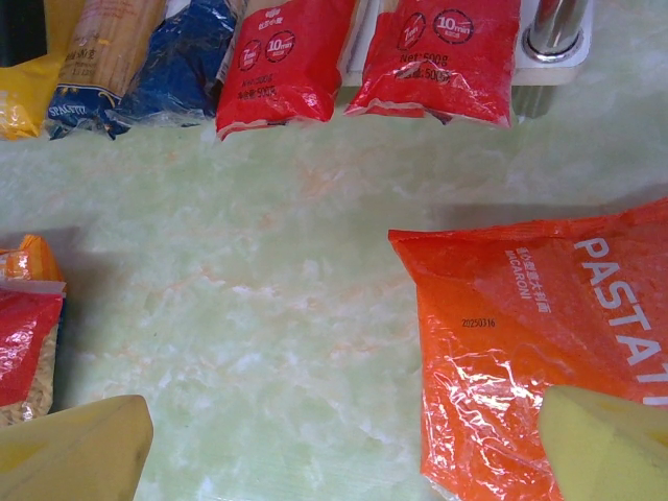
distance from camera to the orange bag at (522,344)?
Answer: ~19.8 cm
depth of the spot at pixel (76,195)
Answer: ~39.5 cm
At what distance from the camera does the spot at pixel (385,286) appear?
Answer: ~28.7 cm
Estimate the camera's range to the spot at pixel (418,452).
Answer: ~25.5 cm
